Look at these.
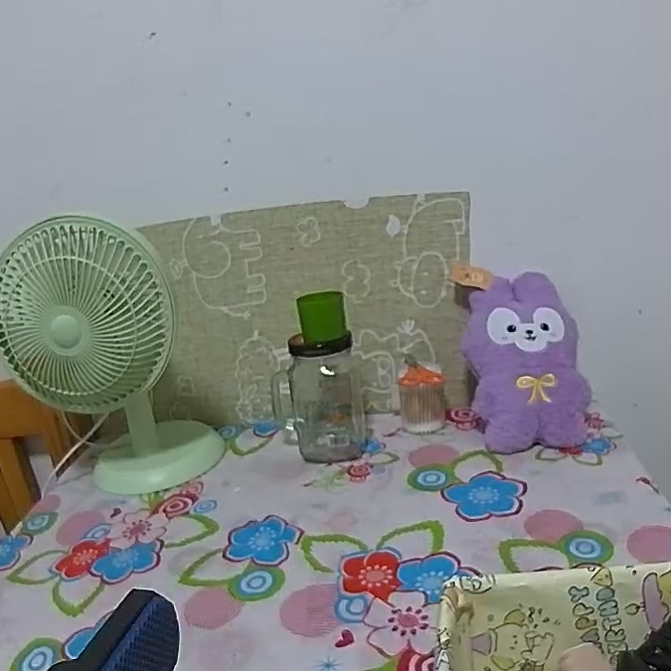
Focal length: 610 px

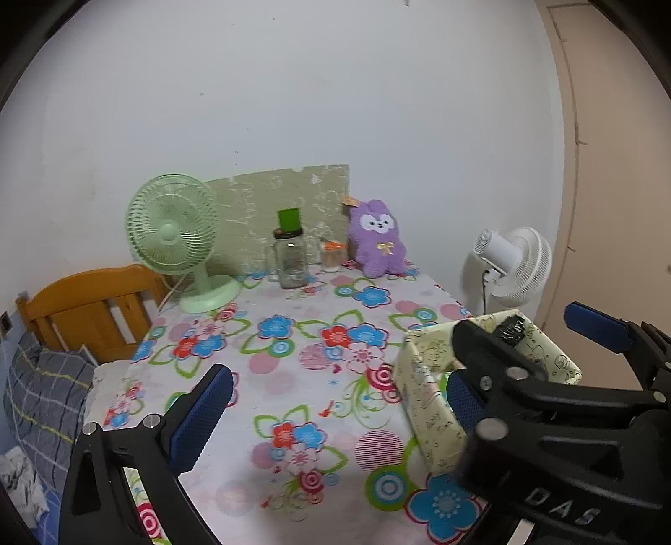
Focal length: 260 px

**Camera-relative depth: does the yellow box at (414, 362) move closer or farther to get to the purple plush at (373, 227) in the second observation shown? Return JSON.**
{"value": "farther"}

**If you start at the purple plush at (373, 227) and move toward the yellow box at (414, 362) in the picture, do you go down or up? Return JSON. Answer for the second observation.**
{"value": "down"}

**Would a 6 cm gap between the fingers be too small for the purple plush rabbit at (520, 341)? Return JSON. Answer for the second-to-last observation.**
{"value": true}

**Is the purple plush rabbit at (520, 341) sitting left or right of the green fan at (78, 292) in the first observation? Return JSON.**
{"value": "right"}

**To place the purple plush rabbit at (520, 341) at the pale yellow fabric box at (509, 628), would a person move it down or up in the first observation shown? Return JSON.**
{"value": "down"}

